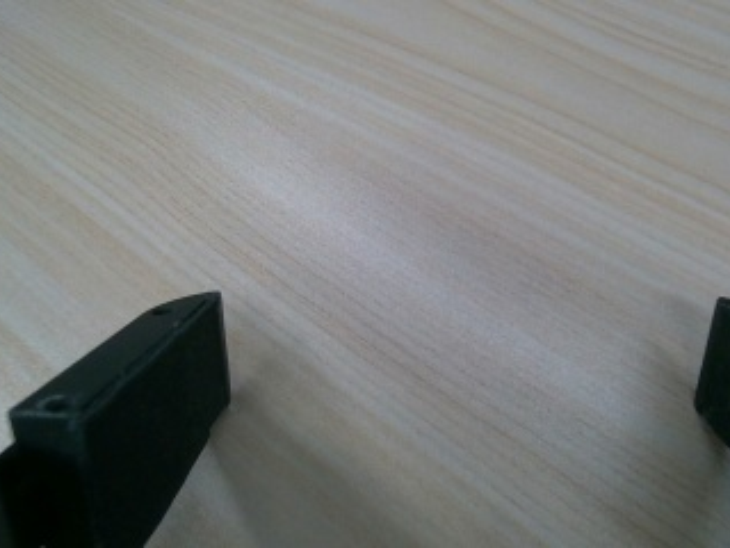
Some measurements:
Quick one: depth of the spot at pixel (423, 510)? Round it. approx. 4 inches
Tell me the distance from the camera to the spot at pixel (94, 318). Round it. approx. 5 inches
depth of the spot at pixel (489, 245)
Round it. approx. 5 inches
What distance separates the spot at pixel (265, 71) from the camera? Round it. approx. 6 inches
